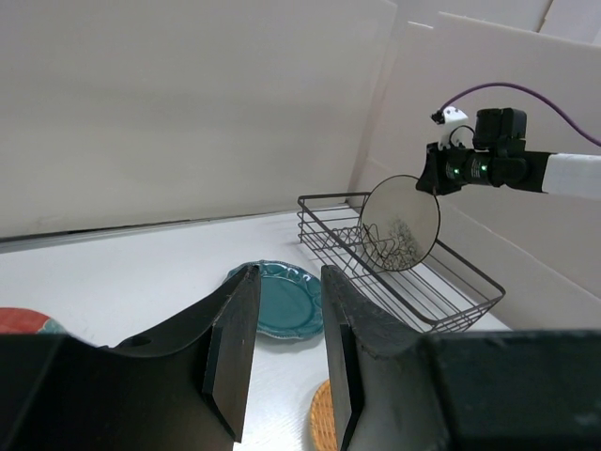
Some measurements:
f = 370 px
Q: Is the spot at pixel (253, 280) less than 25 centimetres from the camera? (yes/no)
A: Yes
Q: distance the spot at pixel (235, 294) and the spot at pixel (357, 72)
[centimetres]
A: 91.9 centimetres
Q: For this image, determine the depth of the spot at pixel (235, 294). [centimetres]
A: 10.6 centimetres
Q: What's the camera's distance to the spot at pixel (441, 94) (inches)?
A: 34.3 inches
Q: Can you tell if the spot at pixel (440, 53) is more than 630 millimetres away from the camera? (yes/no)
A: Yes
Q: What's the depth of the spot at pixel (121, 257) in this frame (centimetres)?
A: 66.6 centimetres
